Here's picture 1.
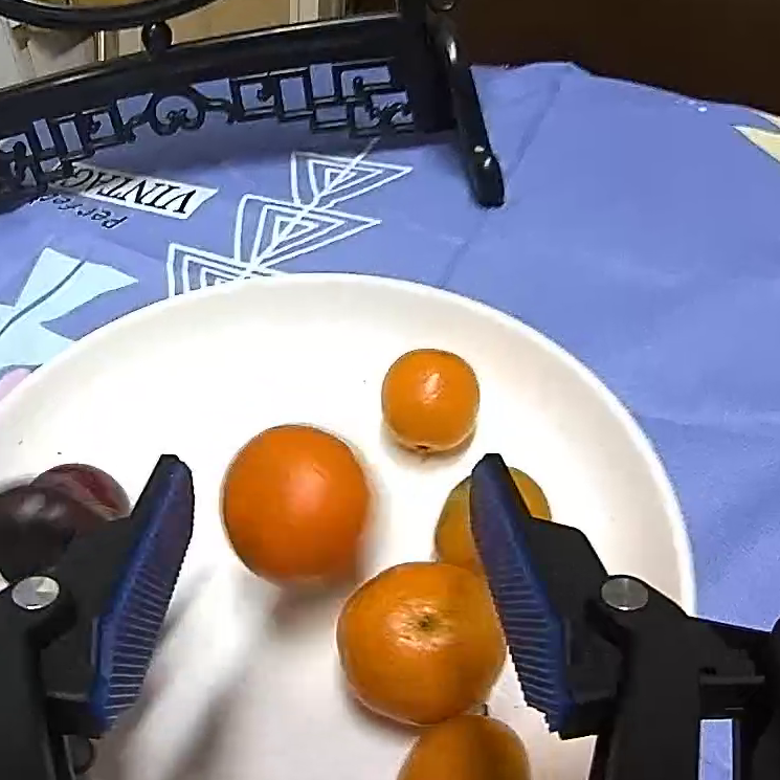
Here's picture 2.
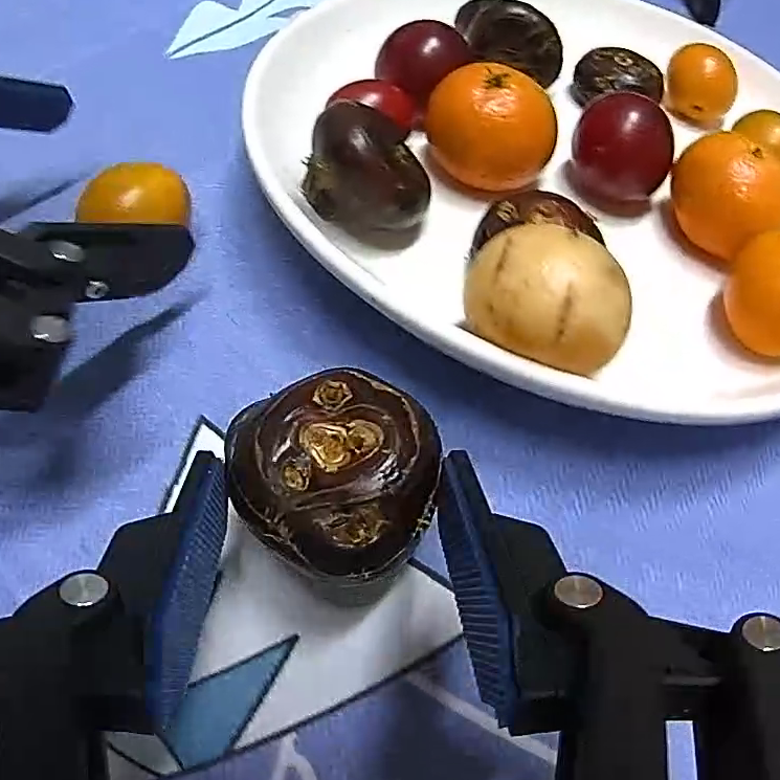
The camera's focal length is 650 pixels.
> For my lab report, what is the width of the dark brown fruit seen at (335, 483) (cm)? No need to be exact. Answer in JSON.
{"answer_cm": 4}
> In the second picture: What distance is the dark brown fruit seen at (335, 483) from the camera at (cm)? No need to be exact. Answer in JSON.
{"answer_cm": 11}
